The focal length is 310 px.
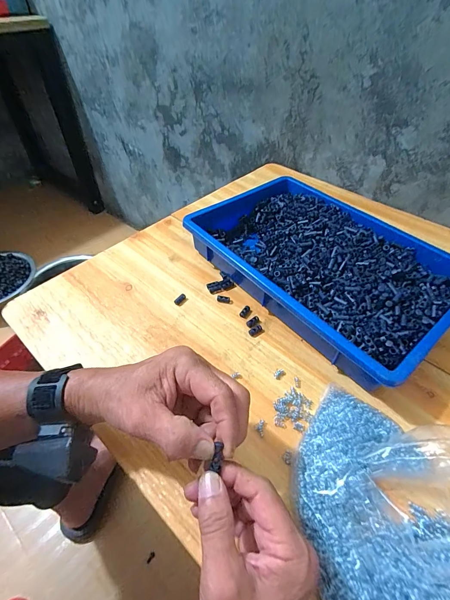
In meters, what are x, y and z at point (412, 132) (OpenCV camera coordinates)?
(0.323, -0.289, 0.535)

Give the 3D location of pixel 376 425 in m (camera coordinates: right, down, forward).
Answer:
(0.152, 0.126, 0.311)

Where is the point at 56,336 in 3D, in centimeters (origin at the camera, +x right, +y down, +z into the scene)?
(-22.3, 4.8, 41.1)

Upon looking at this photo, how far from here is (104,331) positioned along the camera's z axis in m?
0.418

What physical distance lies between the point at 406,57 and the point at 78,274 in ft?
2.025

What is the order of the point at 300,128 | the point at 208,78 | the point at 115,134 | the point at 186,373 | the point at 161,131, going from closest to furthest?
the point at 186,373 < the point at 300,128 < the point at 208,78 < the point at 161,131 < the point at 115,134

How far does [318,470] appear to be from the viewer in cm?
27.8

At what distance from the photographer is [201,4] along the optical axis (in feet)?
2.137

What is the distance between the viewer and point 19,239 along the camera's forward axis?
167.0cm

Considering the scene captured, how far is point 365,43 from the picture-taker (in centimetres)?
50.6

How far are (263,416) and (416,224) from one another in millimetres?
486

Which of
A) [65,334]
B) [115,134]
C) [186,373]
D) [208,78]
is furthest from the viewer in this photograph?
[115,134]

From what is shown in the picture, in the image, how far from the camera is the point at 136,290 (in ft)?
1.531

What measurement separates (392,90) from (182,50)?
51.6 centimetres

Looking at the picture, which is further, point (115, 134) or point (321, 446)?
point (115, 134)

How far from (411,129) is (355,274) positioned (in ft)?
1.050

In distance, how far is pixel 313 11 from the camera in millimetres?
525

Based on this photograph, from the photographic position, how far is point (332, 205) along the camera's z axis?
1.719 feet

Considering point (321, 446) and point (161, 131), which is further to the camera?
point (161, 131)

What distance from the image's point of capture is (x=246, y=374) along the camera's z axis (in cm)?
37.2

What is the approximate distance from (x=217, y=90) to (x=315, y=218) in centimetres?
46.5

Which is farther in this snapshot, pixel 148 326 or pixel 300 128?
pixel 300 128

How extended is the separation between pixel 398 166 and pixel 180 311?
1.611 ft
